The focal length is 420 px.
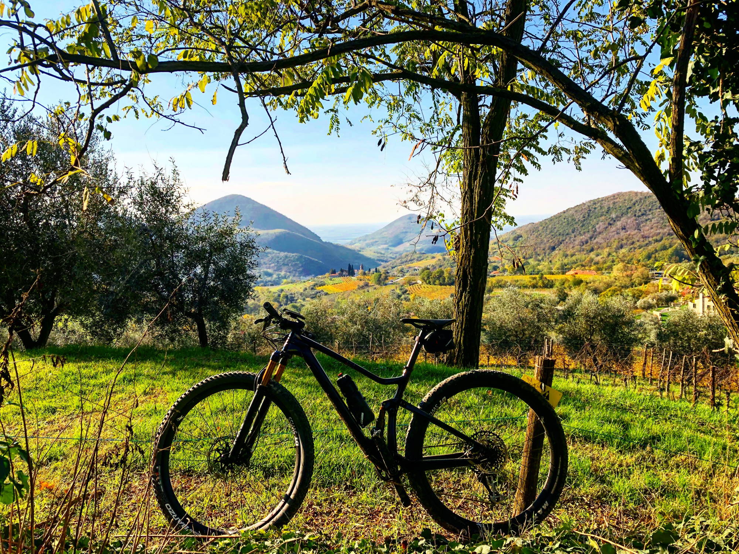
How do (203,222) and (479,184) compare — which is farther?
(203,222)

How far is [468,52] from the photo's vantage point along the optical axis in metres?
4.96

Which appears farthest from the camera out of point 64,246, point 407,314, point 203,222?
point 407,314

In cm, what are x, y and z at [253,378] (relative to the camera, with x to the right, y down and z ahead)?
(-71, 62, 255)

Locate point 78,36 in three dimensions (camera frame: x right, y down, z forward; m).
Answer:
(-1.67, -1.38, 2.37)

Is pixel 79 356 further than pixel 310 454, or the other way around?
pixel 79 356

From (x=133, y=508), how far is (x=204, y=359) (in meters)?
5.65

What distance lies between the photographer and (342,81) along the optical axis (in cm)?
355

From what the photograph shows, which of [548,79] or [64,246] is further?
[64,246]

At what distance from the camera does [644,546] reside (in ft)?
7.09

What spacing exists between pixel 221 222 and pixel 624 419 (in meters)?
14.5

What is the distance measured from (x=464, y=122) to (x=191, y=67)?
5763 millimetres

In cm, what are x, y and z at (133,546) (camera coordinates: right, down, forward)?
(-97, 110, 170)

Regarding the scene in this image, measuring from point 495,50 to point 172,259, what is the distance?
1222cm

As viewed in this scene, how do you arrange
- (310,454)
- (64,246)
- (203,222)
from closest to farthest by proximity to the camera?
(310,454) → (64,246) → (203,222)

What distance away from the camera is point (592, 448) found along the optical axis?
155 inches

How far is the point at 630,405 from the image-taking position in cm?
559

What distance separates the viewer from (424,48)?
770 cm

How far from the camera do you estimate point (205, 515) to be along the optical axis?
270 cm

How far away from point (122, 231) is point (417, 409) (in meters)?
13.4

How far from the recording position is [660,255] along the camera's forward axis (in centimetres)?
5109

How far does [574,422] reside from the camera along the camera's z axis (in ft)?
15.1

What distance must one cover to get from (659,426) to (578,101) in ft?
12.2
